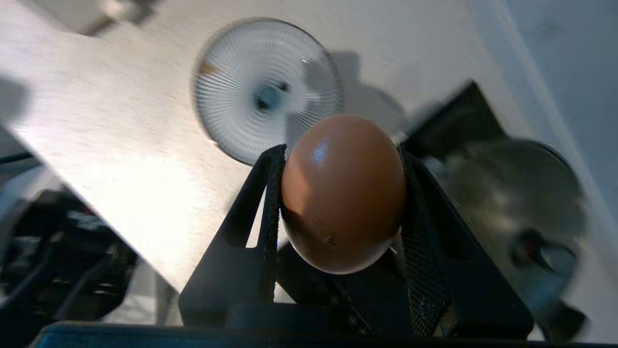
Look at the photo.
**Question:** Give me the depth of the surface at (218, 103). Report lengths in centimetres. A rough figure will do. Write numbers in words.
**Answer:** Thirty-eight centimetres.

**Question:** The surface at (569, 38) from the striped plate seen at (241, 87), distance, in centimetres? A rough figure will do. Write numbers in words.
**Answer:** Forty-three centimetres.

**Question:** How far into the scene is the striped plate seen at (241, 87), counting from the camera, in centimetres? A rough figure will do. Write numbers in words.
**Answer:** Thirty-nine centimetres.

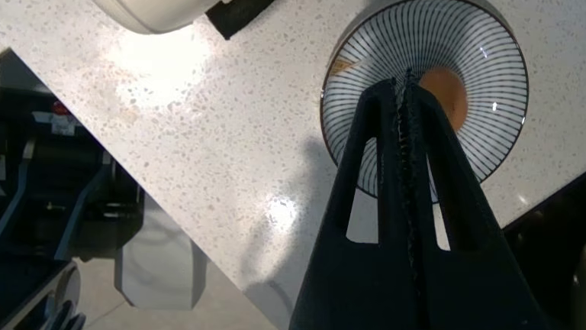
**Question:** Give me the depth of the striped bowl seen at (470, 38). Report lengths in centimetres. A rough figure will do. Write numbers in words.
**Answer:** Thirty-eight centimetres.

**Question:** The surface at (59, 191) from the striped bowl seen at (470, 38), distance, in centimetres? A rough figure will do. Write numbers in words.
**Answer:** Ninety centimetres.

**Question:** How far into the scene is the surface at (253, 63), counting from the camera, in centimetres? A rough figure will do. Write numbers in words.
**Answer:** Forty centimetres.

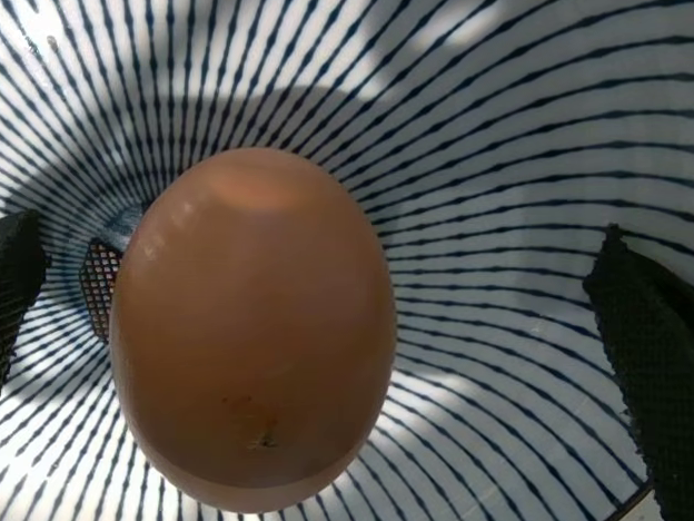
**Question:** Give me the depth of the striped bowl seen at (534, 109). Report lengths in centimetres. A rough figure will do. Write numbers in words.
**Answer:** Twelve centimetres.

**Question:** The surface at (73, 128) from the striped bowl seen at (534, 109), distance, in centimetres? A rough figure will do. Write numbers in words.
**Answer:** Seven centimetres.

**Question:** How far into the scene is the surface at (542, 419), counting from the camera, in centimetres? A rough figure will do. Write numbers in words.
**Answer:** Fourteen centimetres.

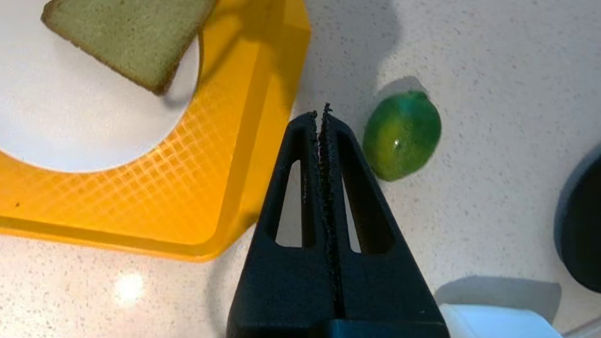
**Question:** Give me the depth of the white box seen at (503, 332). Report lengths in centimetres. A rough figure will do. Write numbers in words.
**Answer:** Forty-two centimetres.

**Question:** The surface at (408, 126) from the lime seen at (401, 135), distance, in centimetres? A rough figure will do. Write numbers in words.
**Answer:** One centimetre.

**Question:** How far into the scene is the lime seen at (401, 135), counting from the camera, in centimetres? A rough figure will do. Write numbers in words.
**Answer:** Thirty-four centimetres.

